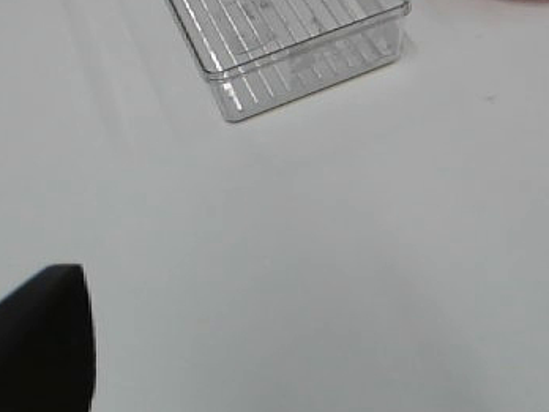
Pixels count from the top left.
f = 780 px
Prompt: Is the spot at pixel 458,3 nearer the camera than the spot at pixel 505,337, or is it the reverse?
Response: spot at pixel 505,337

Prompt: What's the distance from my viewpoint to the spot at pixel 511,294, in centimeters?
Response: 39.1

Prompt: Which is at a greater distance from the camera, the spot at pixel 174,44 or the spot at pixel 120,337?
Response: spot at pixel 174,44

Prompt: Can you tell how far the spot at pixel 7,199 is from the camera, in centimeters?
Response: 46.4

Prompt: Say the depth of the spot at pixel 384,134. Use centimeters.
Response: 45.9

